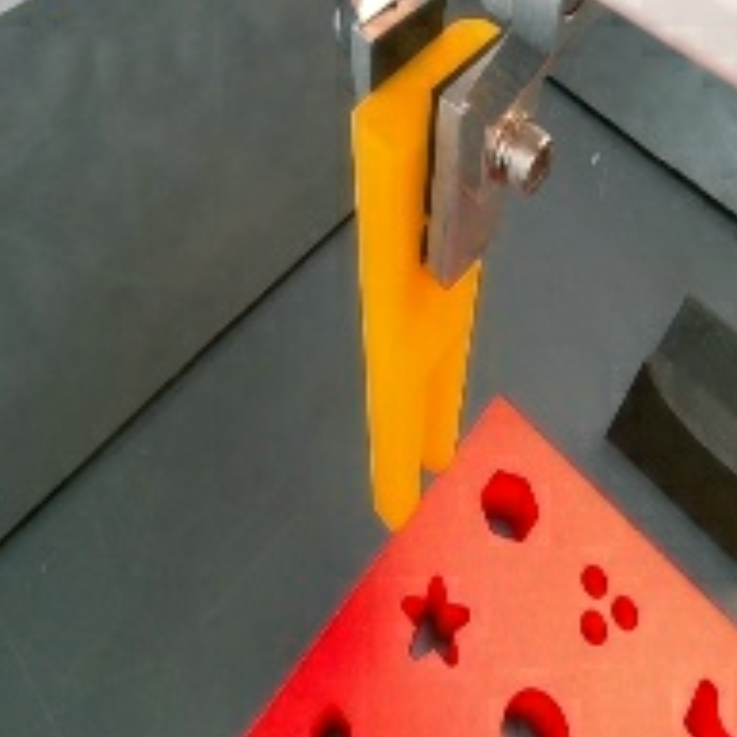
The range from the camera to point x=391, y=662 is 319 mm.
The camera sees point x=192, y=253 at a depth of 438 mm.
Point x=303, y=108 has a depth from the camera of 477 mm.
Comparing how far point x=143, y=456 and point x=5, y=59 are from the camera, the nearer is point x=5, y=59.
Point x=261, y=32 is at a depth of 451 mm.
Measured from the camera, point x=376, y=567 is 341 mm away.
